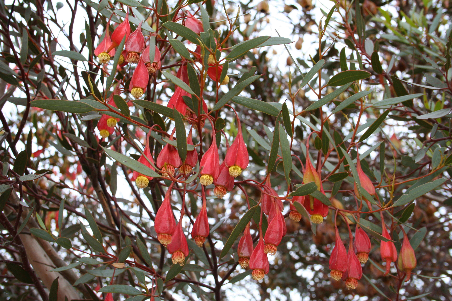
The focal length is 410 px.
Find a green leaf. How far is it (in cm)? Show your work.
Location: (62, 105)
Opposite edges: (30, 102), (94, 109)
Apparent size = √((94 − 30)² + (109 − 102)²) = 64 px
Actual size ≈ 6.3 cm
Distance = focal length × actual size / apparent size = 410 × 6.3 / 64 = 40.4 cm
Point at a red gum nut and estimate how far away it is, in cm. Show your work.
Location: (165, 221)
Opposite edges: (164, 245), (168, 188)
Apparent size = √((168 − 164)² + (245 − 188)²) = 57 px
Actual size ≈ 5.8 cm
Distance = focal length × actual size / apparent size = 410 × 5.8 / 57 = 41.7 cm
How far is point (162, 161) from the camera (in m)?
0.411
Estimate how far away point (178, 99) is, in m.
0.438
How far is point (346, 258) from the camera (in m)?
0.462
